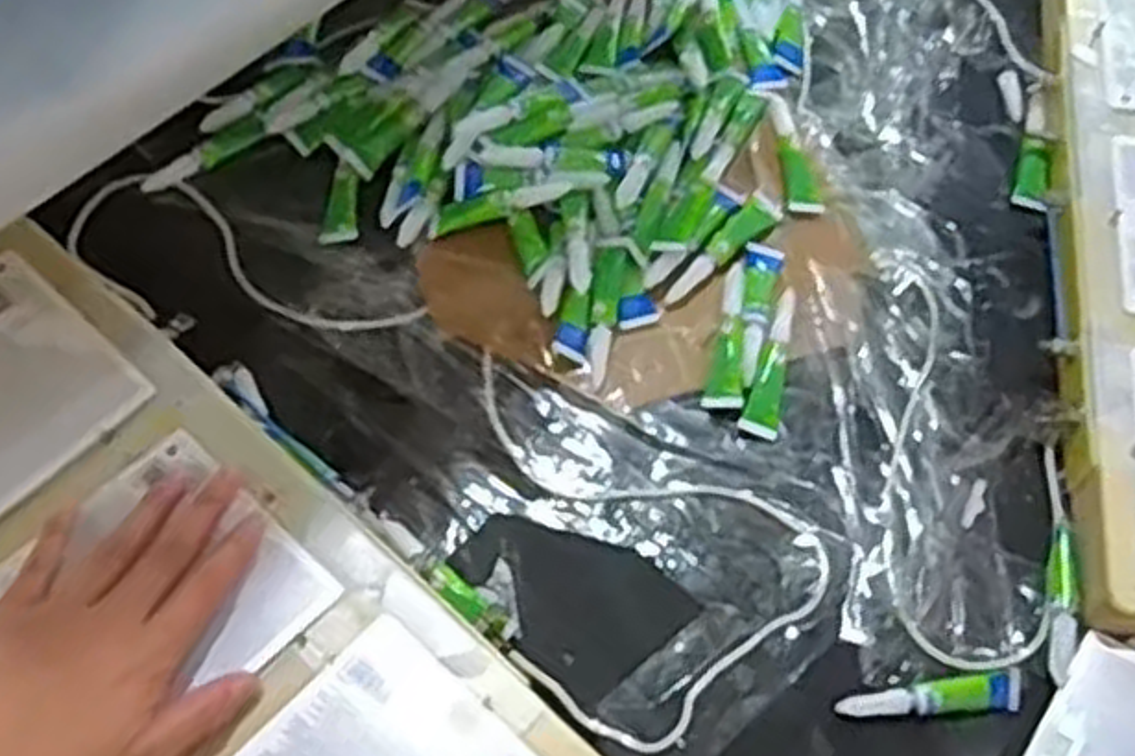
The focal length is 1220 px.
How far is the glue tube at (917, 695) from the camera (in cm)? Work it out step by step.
Edge pixels: (836, 702), (1021, 690)
Actual size ≈ 8.3 cm
Size in pixels = √((1021 − 836)² + (702 − 690)²) = 185 px
Depth = focal length × actual size ÷ size in pixels = 1220 × 8.3 ÷ 185 = 54.7 cm
